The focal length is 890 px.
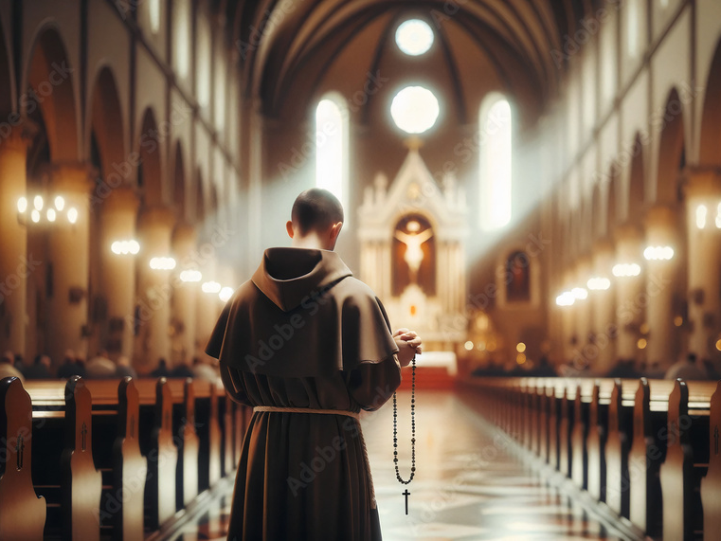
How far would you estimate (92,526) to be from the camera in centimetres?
459

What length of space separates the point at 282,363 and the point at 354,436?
356 millimetres

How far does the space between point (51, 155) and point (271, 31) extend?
1581cm

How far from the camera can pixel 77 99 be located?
44.9ft

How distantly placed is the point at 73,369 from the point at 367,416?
5539mm

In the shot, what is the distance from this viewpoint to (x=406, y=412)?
61.2ft

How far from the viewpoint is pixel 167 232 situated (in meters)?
19.3

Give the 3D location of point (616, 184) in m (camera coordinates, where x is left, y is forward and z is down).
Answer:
(-6.24, 21.51, -2.10)

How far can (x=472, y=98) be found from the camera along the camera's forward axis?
33449mm

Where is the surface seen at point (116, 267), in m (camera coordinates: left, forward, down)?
(4.47, 16.43, -0.05)

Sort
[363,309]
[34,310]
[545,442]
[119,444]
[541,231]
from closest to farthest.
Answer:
[363,309], [119,444], [545,442], [34,310], [541,231]

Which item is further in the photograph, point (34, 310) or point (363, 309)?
point (34, 310)

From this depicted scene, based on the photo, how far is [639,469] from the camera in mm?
5678

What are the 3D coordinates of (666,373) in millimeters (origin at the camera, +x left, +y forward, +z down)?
(-5305, 15252, 1790)

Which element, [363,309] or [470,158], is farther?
[470,158]

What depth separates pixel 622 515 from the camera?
6.19 meters

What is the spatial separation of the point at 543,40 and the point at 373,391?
2799cm

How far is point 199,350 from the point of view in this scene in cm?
2221

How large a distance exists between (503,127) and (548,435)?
24.8 metres

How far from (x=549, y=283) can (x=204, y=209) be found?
13424mm

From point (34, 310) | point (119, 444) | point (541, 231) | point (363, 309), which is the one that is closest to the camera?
point (363, 309)

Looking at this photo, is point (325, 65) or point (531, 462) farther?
point (325, 65)

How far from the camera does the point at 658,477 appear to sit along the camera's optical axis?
5.60 m
